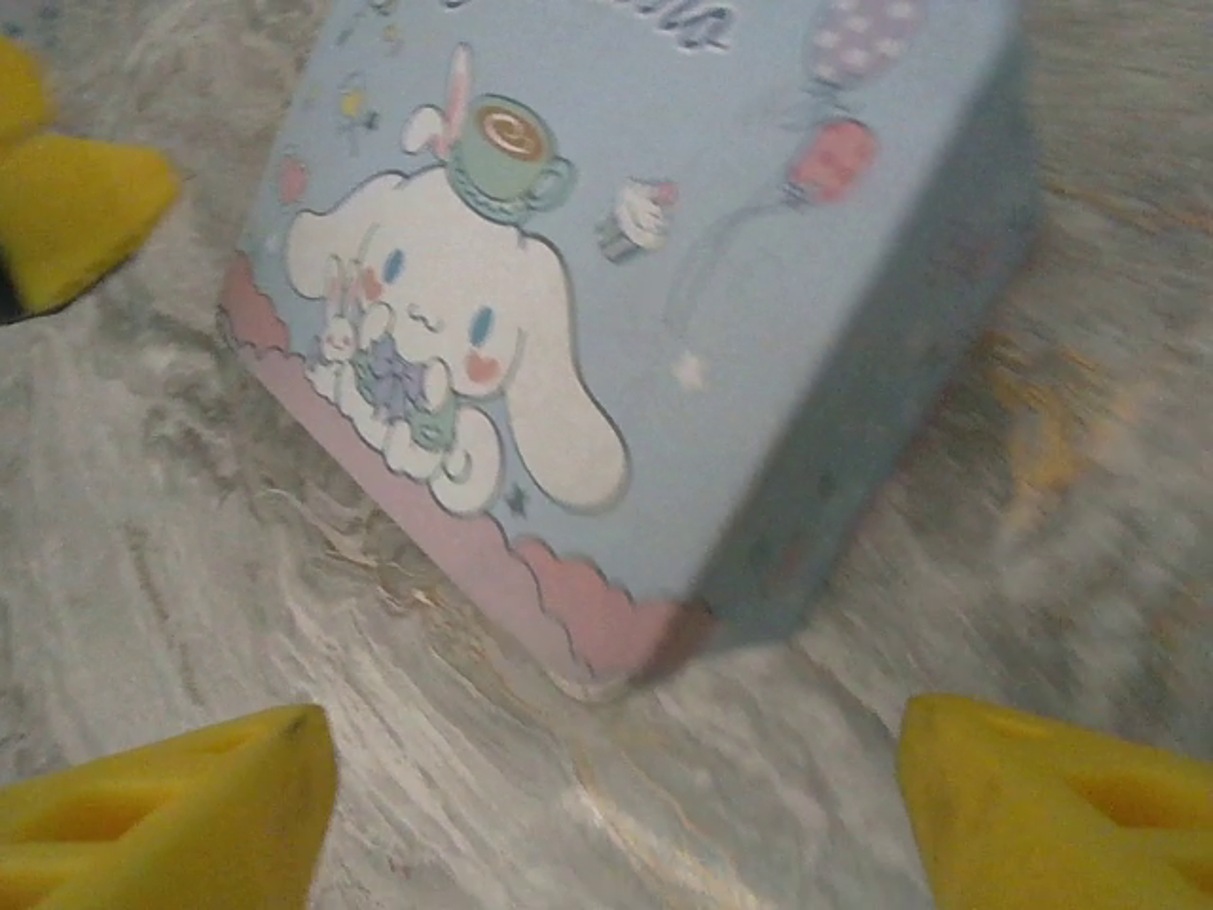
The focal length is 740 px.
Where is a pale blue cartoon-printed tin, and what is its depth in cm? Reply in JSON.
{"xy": [620, 283], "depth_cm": 12.8}
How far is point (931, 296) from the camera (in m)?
0.126
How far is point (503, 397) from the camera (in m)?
0.142
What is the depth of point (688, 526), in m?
0.116
